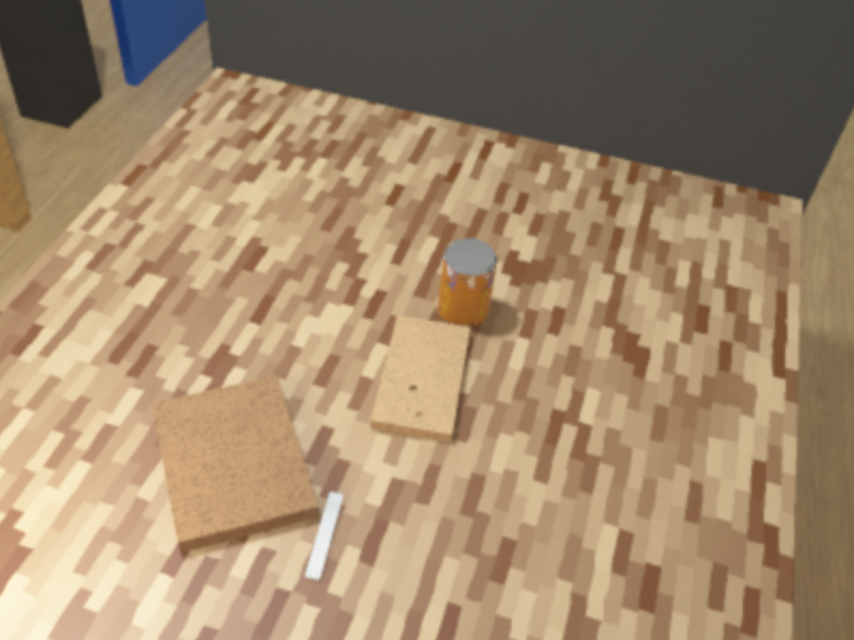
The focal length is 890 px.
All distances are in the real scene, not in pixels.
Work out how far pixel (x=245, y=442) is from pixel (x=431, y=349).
about 28.5 centimetres
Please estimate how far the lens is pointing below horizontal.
about 46 deg
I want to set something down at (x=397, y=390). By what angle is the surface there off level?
about 0 deg
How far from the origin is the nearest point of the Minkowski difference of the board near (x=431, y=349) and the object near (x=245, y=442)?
about 9.6 centimetres
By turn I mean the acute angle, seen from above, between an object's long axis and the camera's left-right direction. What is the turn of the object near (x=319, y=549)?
about 80 deg
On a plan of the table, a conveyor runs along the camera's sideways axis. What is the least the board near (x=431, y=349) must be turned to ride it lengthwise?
about 81 deg
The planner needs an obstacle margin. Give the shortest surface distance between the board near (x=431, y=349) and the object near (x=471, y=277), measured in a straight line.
about 1.1 centimetres
